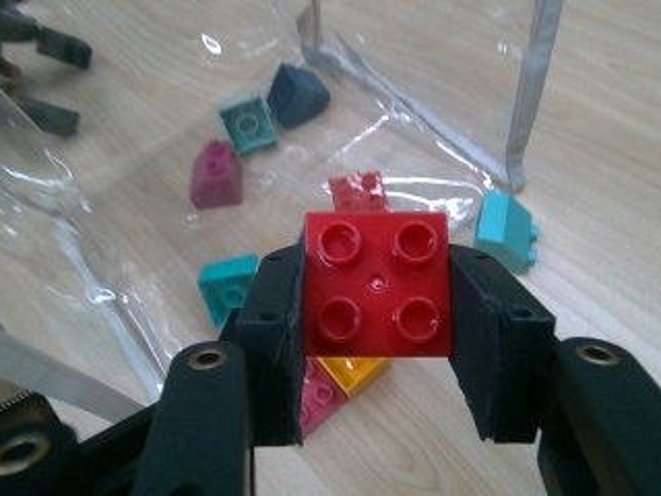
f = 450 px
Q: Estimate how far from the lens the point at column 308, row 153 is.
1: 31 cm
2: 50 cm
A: 1: 31 cm
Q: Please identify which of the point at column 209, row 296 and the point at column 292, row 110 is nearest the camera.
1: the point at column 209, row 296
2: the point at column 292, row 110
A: 1: the point at column 209, row 296
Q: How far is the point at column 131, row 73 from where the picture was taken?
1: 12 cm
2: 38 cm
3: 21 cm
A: 2: 38 cm
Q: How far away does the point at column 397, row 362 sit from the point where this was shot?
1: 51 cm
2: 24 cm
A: 2: 24 cm
